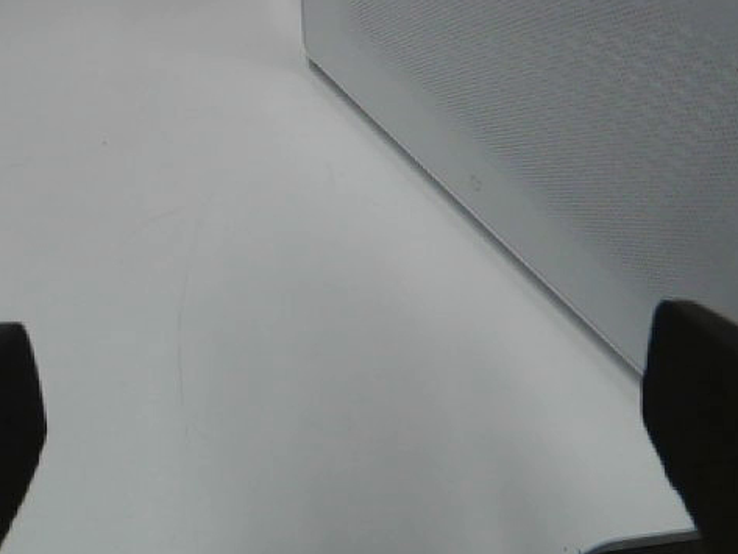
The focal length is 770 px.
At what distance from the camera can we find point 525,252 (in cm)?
43.0

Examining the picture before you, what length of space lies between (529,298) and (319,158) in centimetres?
15.8

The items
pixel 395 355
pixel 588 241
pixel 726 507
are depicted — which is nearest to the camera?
pixel 726 507

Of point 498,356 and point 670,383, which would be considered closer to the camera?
point 670,383

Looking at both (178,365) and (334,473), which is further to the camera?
(178,365)

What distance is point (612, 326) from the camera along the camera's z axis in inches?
15.68

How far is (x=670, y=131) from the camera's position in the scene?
30.0cm

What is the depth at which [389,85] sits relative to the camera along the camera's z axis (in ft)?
1.508

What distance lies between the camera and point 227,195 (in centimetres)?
46.4

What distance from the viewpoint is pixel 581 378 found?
1.308 ft

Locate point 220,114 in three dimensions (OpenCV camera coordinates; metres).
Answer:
(-0.099, -0.108, 0.505)

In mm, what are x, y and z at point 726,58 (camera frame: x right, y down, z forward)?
(122, -75, 265)

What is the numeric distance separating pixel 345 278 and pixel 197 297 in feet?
0.269

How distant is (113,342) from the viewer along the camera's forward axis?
1.329 feet

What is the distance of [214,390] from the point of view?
39.0cm

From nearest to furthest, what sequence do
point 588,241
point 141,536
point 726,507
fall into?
point 726,507, point 141,536, point 588,241

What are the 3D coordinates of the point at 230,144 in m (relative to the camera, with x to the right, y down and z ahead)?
(-0.090, -0.085, 0.489)

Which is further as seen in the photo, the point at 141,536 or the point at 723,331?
the point at 141,536

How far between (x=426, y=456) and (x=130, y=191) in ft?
0.783

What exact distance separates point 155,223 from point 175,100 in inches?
4.25

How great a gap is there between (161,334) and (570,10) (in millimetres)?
256

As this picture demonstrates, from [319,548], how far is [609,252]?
18.8cm

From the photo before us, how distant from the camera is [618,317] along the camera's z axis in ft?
1.275
